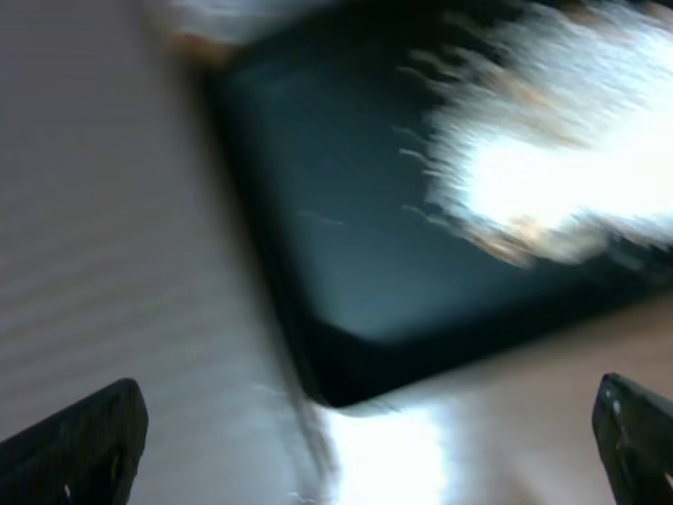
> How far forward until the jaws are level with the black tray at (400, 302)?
Around 142 mm to go.
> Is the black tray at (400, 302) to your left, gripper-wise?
no
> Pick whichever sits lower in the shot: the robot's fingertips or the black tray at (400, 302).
The robot's fingertips are lower in the shot.
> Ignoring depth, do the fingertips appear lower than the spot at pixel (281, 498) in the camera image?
No.
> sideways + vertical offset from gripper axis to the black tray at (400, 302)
It's 21 mm right and 57 mm down in the gripper's frame.
